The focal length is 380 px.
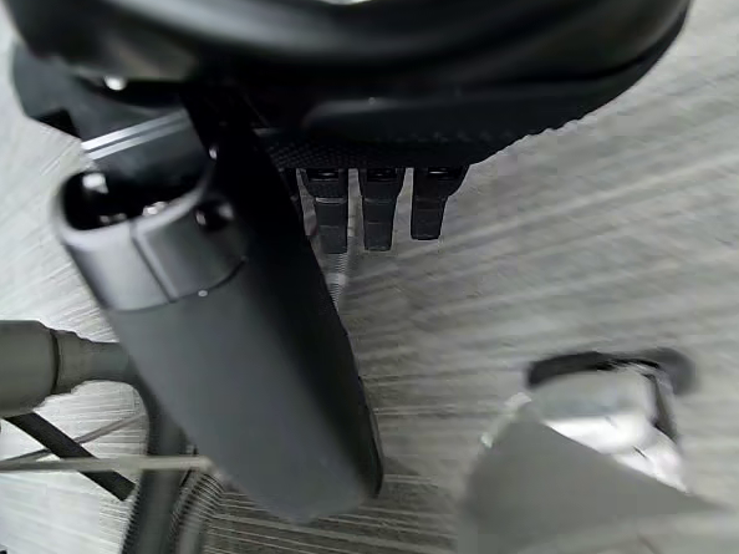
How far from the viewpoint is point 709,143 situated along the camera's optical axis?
0.48m

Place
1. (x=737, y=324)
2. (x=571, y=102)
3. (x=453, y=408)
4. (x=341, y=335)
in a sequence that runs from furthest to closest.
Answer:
(x=453, y=408) → (x=737, y=324) → (x=341, y=335) → (x=571, y=102)

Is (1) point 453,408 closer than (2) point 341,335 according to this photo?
No

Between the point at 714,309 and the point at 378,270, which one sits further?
the point at 378,270

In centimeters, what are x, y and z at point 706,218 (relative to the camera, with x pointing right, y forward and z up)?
(43.3, 48.3, 7.5)

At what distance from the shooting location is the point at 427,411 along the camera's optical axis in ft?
2.23

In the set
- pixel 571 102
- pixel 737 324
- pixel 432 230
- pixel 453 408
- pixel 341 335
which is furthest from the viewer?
pixel 453 408

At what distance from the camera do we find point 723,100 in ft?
1.57

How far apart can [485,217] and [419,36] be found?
62.4 cm

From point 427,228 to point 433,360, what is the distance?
0.55m

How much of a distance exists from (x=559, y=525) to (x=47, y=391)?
1.353 feet

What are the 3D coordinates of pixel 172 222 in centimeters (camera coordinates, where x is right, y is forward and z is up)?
(-2.4, 4.6, 0.7)

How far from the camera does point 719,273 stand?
18.66 inches

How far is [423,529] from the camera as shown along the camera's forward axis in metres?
0.67

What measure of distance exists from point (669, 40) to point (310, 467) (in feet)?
0.30

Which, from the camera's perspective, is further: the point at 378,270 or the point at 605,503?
the point at 378,270

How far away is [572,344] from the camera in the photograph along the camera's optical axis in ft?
1.82

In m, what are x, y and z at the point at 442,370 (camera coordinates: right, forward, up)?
(0.129, 0.665, -0.166)

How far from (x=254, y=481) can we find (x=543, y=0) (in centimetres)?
8.8

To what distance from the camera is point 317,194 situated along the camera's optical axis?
136 mm

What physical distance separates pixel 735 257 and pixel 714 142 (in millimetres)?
150

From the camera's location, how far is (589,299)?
54.5 centimetres

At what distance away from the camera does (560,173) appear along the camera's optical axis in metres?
0.57
